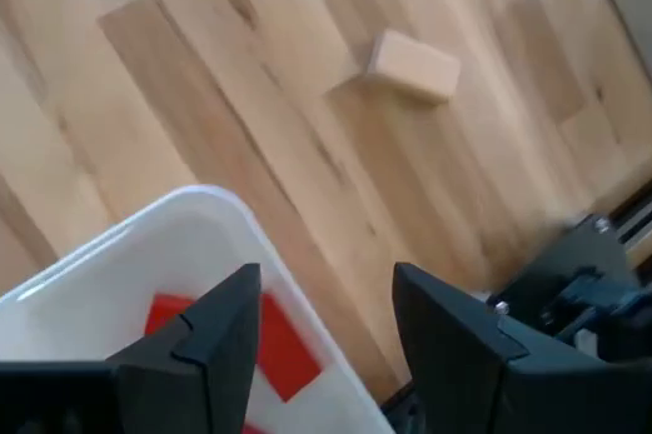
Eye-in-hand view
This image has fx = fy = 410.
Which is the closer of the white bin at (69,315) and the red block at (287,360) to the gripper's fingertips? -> the red block
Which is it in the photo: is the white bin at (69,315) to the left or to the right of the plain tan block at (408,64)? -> left
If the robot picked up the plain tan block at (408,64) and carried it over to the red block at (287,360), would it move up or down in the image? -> down
